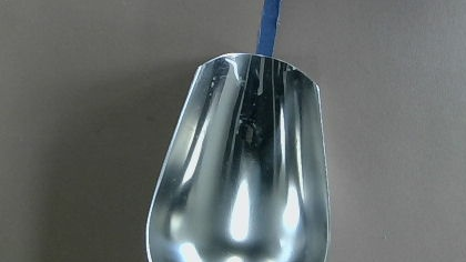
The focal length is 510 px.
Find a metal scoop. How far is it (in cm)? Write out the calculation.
Location: (239, 222)
Opposite edges: (154, 194), (327, 194)
Apparent size = 327 - 154 = 173 px
Real size ~ 9.8 cm
Depth = focal length * real size / apparent size = 510 * 9.8 / 173 = 28.9 cm
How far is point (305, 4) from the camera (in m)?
0.308
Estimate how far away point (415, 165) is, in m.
0.307
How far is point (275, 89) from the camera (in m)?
0.298
